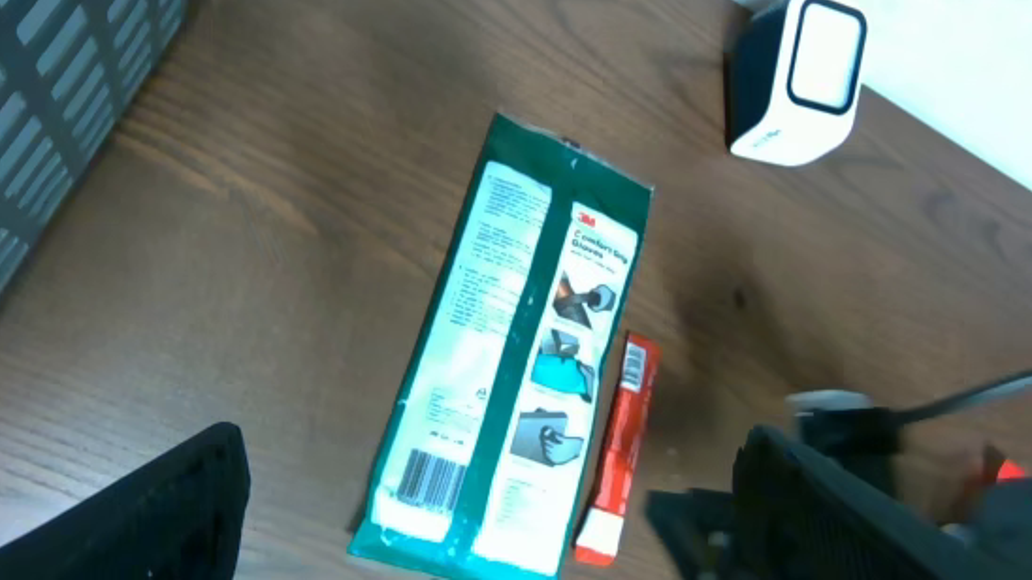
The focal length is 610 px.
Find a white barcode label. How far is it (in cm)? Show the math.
Pixel: (430, 486)
Endpoints: (403, 473), (458, 492)
Size in pixels = sqrt((458 - 403)**2 + (492 - 473)**2) = 58 px
Physical size ~ 3.6 cm
Distance = focal length * physical size / size in pixels = 610 * 3.6 / 58 = 37.9 cm
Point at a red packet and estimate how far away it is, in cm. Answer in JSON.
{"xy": [597, 543], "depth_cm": 40.7}
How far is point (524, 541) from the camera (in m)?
0.380
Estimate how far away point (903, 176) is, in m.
0.601
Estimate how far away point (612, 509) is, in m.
0.415
